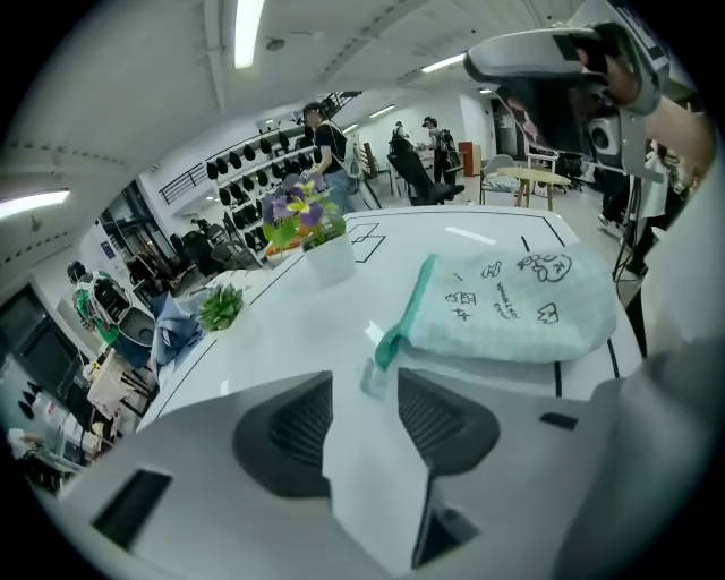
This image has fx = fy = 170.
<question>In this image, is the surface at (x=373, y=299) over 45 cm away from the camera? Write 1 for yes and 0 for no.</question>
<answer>0</answer>
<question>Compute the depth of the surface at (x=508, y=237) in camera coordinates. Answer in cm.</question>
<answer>It's roughly 23.4 cm from the lens.</answer>
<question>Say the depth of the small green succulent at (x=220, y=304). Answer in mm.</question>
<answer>178 mm, roughly.</answer>
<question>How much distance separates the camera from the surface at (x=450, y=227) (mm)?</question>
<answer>I'd estimate 308 mm.</answer>
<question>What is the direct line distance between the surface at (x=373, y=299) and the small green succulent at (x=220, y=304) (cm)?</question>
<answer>Looks like 19.7 cm.</answer>
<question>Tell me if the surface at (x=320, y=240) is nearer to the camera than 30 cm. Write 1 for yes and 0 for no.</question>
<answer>1</answer>
